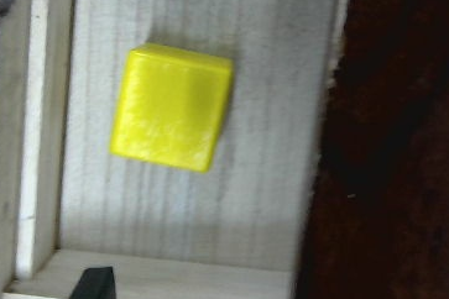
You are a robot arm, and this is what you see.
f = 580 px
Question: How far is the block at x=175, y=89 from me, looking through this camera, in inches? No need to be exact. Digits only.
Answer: 10

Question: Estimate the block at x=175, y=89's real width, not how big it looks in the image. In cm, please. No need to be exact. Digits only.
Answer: 5

